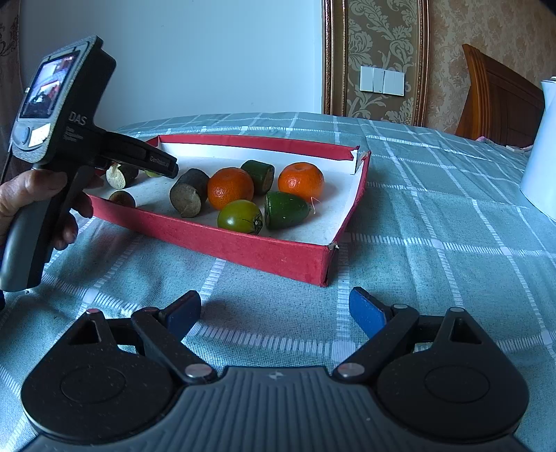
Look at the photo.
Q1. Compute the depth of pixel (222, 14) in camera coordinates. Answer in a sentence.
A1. The range from the camera to pixel (222, 14) is 62.7 centimeters.

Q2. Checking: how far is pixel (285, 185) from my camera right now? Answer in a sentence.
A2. The depth of pixel (285, 185) is 24.6 centimeters.

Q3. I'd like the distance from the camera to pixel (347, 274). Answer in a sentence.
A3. The estimated depth of pixel (347, 274) from the camera is 18.0 centimeters.

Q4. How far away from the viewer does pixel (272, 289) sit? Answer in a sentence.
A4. The range from the camera to pixel (272, 289) is 17.2 centimeters.

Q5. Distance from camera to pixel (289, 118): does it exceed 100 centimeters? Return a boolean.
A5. false

